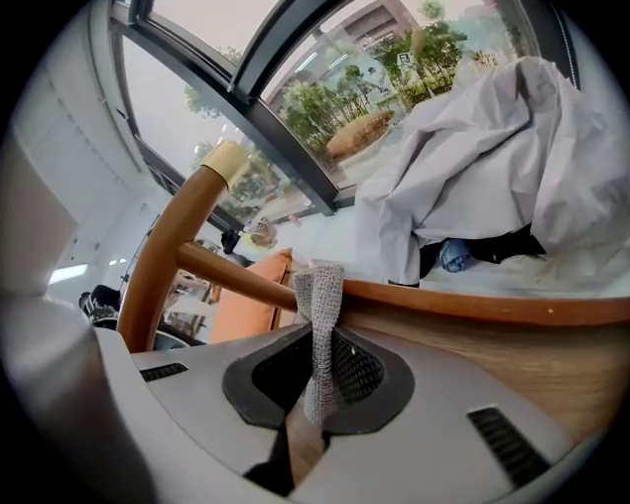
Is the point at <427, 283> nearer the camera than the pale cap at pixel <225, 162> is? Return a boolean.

False

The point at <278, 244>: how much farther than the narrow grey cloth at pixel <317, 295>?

92.4cm.

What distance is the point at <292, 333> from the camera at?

8.4cm.

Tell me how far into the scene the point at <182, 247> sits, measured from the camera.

7.6cm.

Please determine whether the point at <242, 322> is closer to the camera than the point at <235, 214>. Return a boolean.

True

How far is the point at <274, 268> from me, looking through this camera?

51.1cm.

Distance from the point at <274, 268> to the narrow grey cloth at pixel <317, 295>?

43.8cm.

